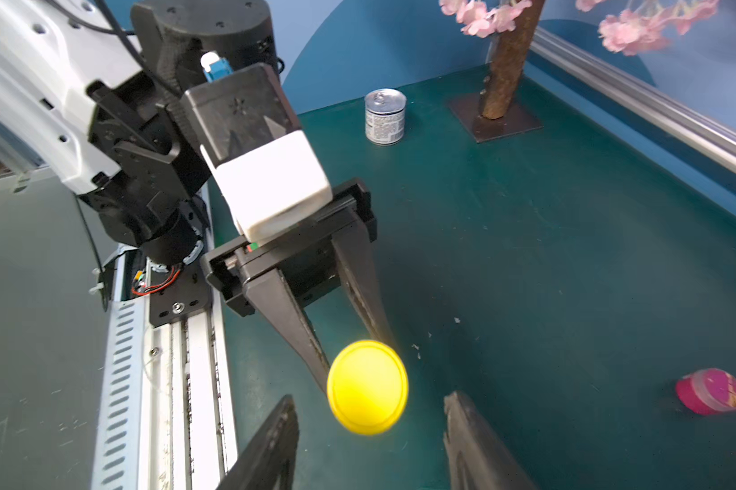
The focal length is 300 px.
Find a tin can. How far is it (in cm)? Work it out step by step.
Position in the image: (384, 101)
Endpoints: (385, 89), (385, 144)
Span in pixels = 144 − 89 = 55 px
Actual span ≈ 9.6 cm
Distance = focal length × actual span ÷ span in pixels = 300 × 9.6 ÷ 55 = 52.4 cm
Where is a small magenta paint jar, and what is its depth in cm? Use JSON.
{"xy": [709, 390], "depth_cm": 28.5}
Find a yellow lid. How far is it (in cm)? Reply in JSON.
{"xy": [367, 382], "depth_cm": 11.8}
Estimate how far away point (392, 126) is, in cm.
53.8
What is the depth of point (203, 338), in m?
0.365
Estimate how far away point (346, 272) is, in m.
0.173
